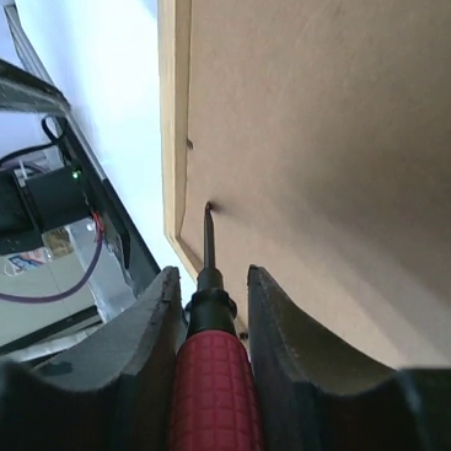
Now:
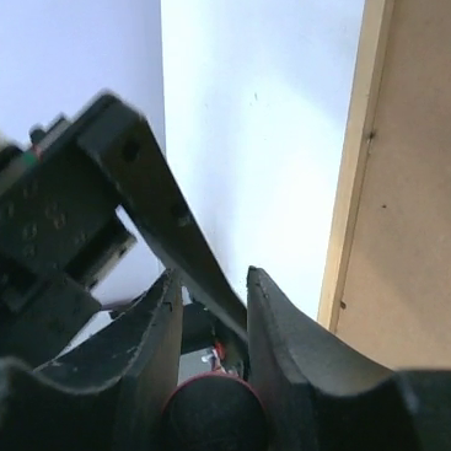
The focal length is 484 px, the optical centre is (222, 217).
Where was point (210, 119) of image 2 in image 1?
out of view
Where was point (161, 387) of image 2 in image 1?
on the gripper
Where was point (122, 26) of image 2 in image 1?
out of view
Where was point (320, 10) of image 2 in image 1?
out of view
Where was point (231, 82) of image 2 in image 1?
out of view
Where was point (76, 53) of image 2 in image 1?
out of view
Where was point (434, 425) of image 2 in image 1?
on the gripper
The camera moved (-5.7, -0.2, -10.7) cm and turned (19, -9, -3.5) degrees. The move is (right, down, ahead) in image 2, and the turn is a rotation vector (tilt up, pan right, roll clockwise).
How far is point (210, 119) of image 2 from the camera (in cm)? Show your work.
Match in image 1: out of view, so can't triangulate
Estimated depth ≈ 52.8 cm
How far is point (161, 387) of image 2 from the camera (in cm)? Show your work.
Match in image 1: it moves with the camera, so can't triangulate
Estimated depth ≈ 9.2 cm
